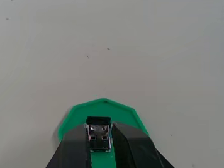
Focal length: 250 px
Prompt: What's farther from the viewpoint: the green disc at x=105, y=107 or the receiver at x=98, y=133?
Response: The green disc.

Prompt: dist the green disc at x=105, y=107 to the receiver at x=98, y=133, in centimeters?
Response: Approx. 2.7 cm.

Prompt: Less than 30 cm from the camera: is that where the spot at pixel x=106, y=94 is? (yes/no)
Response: Yes.

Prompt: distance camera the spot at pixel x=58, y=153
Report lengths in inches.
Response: Approx. 2.8 in.

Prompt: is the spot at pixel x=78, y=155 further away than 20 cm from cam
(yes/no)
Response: No.

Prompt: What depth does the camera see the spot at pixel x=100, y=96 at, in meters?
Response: Approx. 0.158 m.

